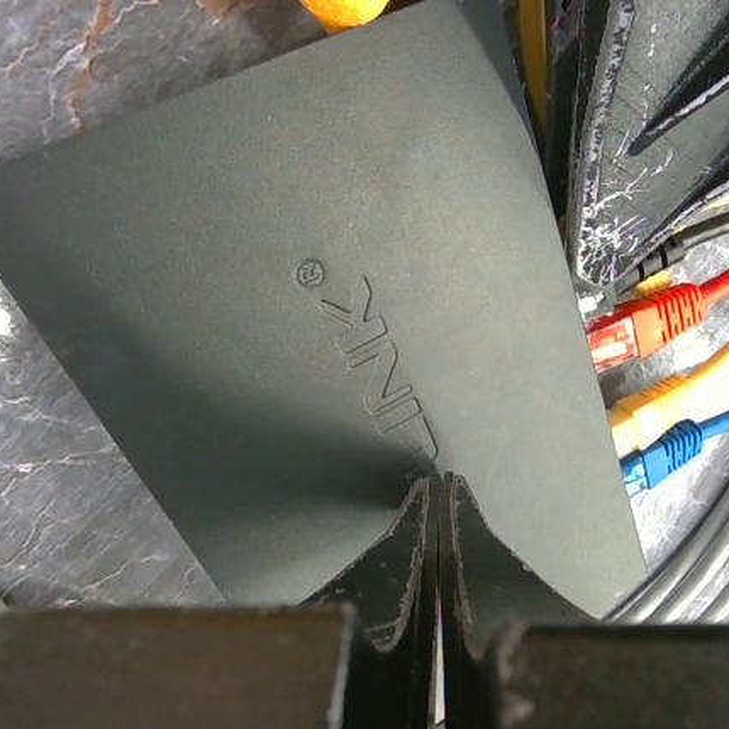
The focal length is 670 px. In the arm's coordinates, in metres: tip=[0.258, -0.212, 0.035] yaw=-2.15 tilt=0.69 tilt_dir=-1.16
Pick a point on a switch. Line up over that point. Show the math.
Switch: at (285, 306)
Going straight down, the gripper lands at: (432, 485)
Gap right in the picture ≈ -0.031 m
Gap up in the picture ≈ 0.043 m
Picture right, in the arm's axes = (cos(yaw), sin(yaw)) = (cos(-2.15), sin(-2.15)) = (-0.547, -0.837)
Picture up, in the arm's axes = (-sin(yaw), cos(yaw)) = (0.837, -0.547)
Move = gap right · picture right + gap up · picture up = -0.031 · (-0.547, -0.837) + 0.043 · (0.837, -0.547) = (0.053, 0.002) m
Goal = tip + move = (0.258, -0.212) + (0.053, 0.002) = (0.311, -0.210) m
Distance to move = √(0.053² + 0.002²) = 0.053 m
Lined up before moving (within 0.02 m)? 0.053 ≥ 0.02, so no
